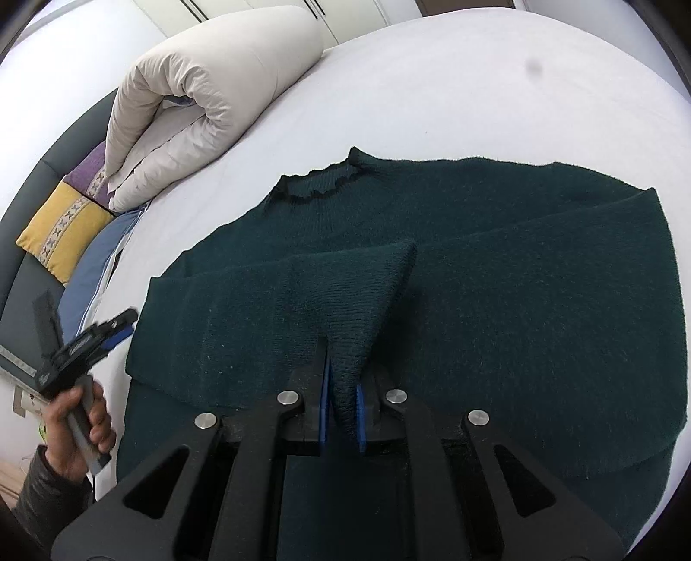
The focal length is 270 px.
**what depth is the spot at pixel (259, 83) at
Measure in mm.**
491

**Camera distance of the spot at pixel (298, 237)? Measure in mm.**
216

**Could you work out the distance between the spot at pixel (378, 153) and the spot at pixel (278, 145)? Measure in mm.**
216

